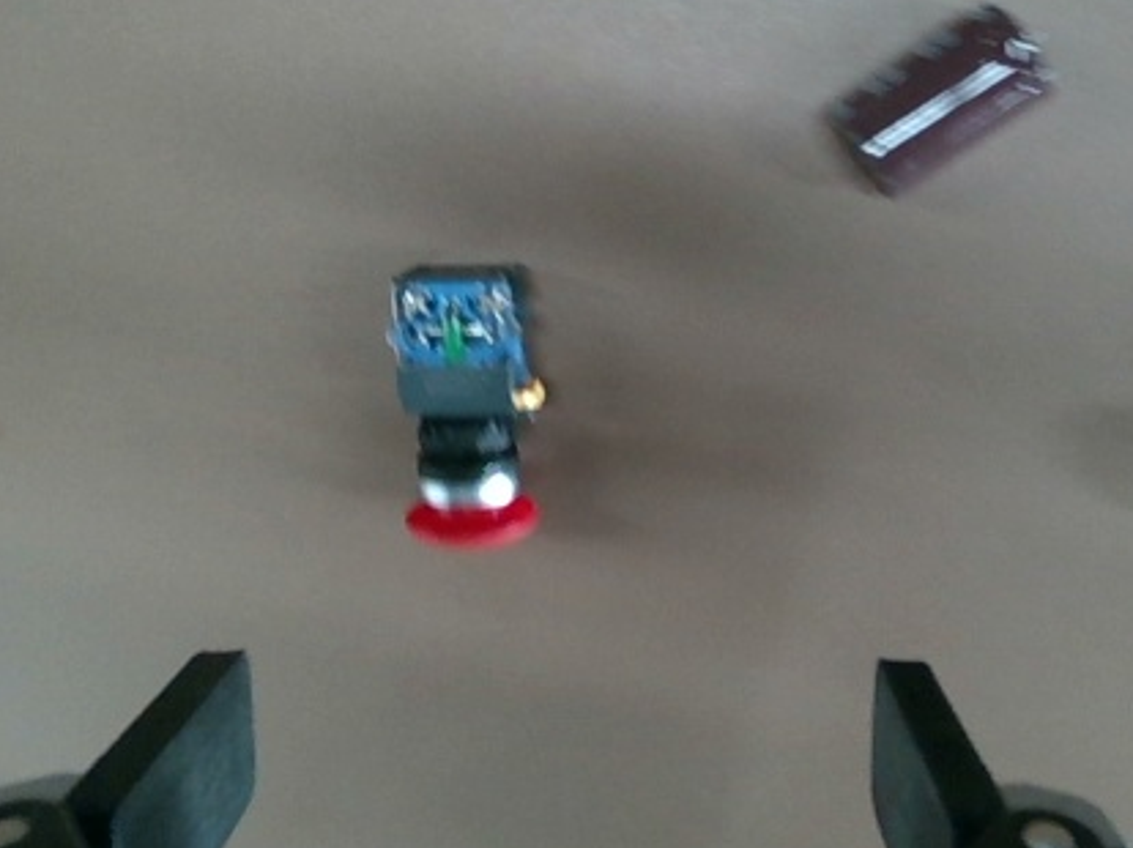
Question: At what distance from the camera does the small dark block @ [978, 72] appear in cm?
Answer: 27

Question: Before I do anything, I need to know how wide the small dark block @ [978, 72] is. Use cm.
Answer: 3

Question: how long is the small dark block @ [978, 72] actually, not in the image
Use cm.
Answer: 5

